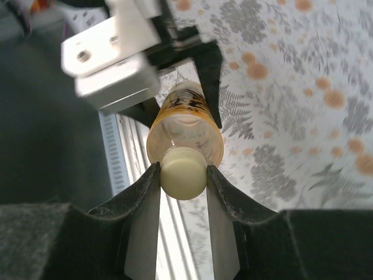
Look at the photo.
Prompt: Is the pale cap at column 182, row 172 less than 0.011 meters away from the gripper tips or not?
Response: Nope

